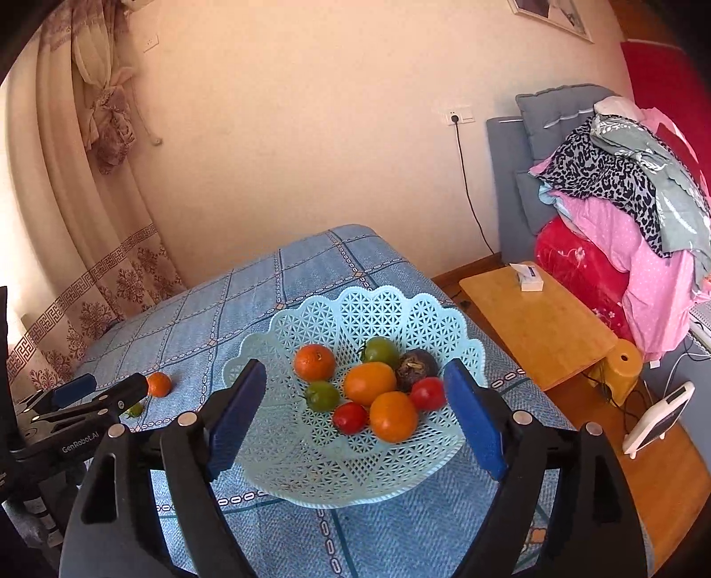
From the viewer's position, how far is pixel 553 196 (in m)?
0.974

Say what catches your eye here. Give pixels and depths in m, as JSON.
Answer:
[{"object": "basket", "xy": [356, 307], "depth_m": 0.290}]

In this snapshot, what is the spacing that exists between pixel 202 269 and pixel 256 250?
294 mm

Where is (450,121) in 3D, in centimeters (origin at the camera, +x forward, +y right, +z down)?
(110.5, 46.6, -82.3)

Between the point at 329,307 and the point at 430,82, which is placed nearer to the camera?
the point at 329,307

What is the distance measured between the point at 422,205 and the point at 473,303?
0.578 m

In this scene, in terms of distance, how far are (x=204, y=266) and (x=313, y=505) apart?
1294mm

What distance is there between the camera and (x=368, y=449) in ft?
0.616

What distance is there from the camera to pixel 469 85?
1.018m

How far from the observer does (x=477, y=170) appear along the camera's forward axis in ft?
4.110

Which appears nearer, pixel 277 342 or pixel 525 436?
pixel 525 436

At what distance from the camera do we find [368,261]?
17.25 inches

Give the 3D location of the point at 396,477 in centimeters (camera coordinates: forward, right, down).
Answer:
(14.2, 2.6, 11.8)

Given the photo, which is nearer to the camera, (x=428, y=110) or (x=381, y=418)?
(x=381, y=418)

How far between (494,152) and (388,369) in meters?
1.438

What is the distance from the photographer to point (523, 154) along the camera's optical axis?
1.112m

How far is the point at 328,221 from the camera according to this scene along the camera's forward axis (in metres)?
1.228

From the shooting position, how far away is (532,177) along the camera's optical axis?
104.3 cm
